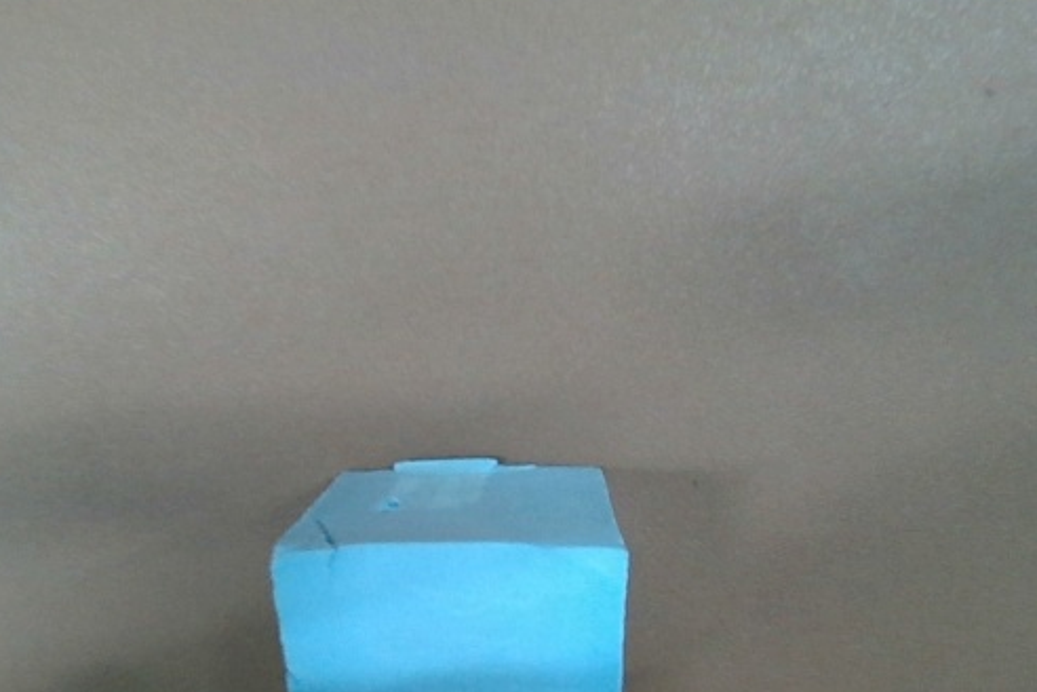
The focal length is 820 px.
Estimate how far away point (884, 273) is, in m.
0.173
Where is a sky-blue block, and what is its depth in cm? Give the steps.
Pixel: (449, 593)
Edges: (286, 656), (621, 660)
Size in pixels = sqrt((621 - 286)^2 + (660 - 656)^2) = 335 px
Real size ≈ 5.6 cm
Depth = focal length * real size / size in pixels = 820 * 5.6 / 335 = 13.7 cm
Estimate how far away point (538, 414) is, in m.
0.185
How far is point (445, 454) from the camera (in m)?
0.187
